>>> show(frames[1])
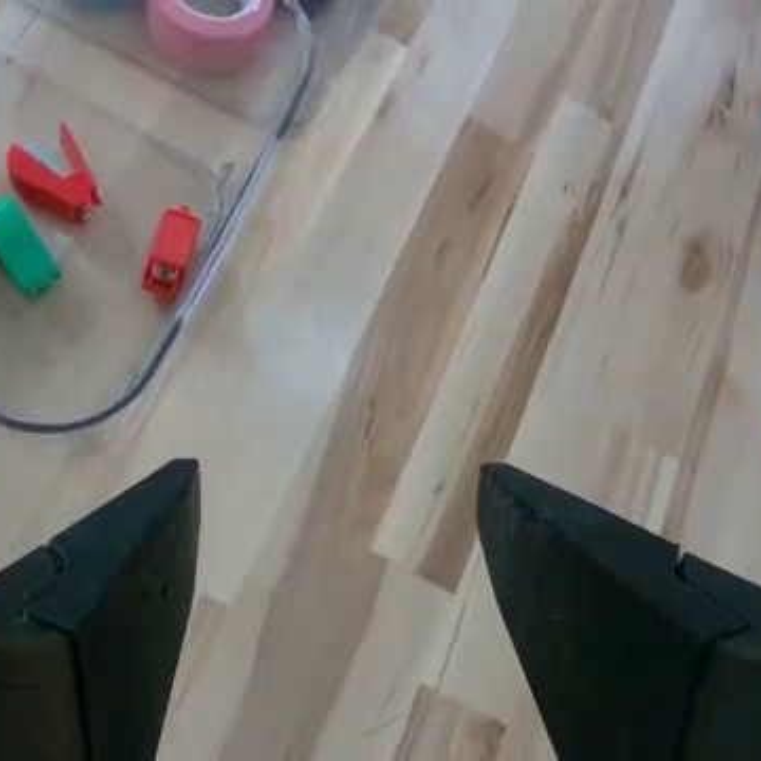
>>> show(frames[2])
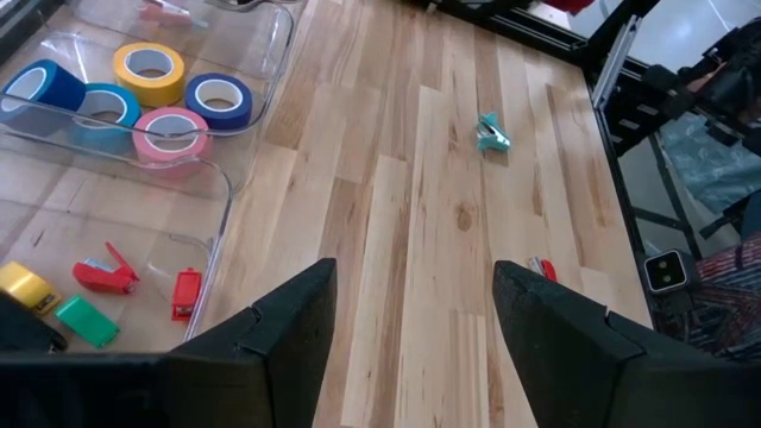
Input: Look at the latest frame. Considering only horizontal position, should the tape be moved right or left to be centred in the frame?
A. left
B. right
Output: B
